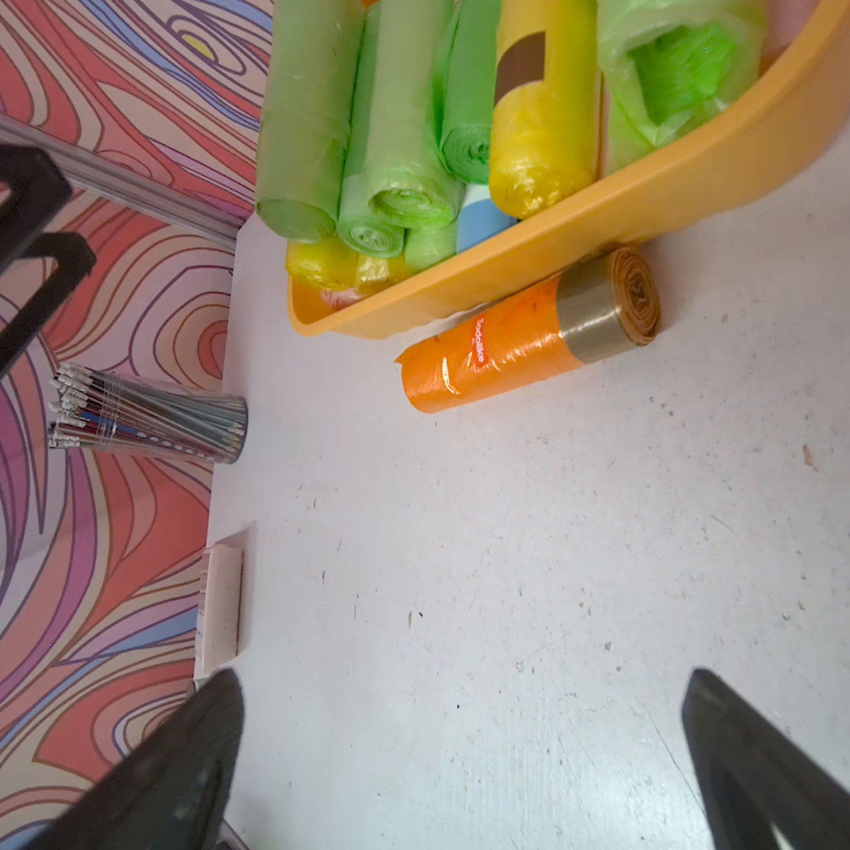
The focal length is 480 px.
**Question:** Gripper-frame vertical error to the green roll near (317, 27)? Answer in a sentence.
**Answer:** The up/down move of the end effector in its own frame that lines it up with the green roll near (317, 27) is 16.1 centimeters up.

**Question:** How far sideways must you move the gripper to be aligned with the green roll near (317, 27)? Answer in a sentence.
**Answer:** In the left-right direction, the green roll near (317, 27) is displaced from the claw by 9.2 centimeters to the left.

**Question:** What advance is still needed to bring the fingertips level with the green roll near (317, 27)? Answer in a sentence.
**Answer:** The remaining forward travel before the fingers are even with the green roll near (317, 27) is 30.0 centimeters.

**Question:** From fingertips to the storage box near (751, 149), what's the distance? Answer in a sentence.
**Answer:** From the fingertips, the distance to the storage box near (751, 149) comes to 17.7 centimeters.

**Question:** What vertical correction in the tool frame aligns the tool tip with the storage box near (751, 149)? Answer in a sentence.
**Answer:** In the gripper's own frame, the vertical correction needed to align with the storage box near (751, 149) is 9.4 centimeters up.

